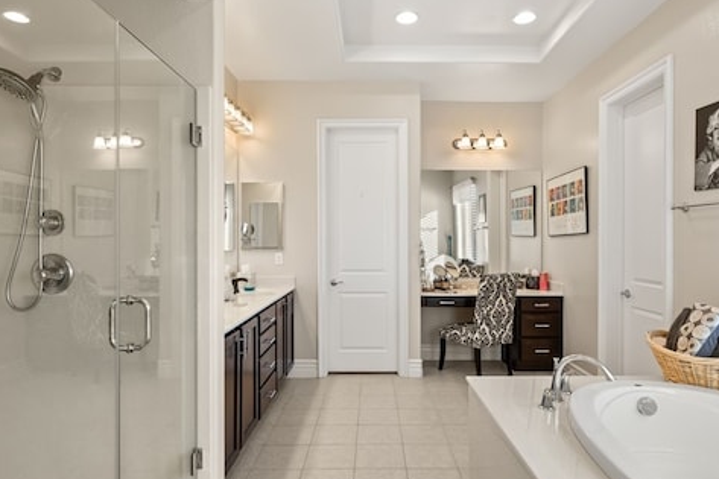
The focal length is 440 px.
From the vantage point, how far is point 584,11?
8.93 feet

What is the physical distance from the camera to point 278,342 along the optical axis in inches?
133

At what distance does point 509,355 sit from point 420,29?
9.20ft

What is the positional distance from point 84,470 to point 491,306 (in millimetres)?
3030

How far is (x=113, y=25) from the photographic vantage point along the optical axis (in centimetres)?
154

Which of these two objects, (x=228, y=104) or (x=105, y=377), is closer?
(x=105, y=377)

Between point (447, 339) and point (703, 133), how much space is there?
94.8 inches

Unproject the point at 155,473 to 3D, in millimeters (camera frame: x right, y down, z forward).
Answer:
(-748, 867, 1678)

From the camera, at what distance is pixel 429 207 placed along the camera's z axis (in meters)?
4.43

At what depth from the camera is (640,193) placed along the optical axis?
9.63 feet

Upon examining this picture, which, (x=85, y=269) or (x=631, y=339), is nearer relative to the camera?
(x=85, y=269)

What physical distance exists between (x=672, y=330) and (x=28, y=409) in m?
2.52

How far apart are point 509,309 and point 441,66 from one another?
2.10 meters

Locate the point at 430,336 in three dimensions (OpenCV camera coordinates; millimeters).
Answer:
(729, 980, 4423)

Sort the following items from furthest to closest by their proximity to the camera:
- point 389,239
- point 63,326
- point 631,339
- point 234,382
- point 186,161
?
point 389,239, point 631,339, point 234,382, point 186,161, point 63,326

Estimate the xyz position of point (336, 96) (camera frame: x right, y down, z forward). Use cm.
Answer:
(-19, -127, 397)

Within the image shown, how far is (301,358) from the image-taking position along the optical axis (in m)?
3.97

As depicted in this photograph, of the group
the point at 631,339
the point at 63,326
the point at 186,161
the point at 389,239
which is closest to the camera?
the point at 63,326

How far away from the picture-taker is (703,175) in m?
2.23

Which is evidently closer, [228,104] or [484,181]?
[228,104]

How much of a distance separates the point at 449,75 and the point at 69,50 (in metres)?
2.97

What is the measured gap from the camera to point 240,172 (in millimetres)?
4060

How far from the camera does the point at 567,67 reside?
11.6 feet
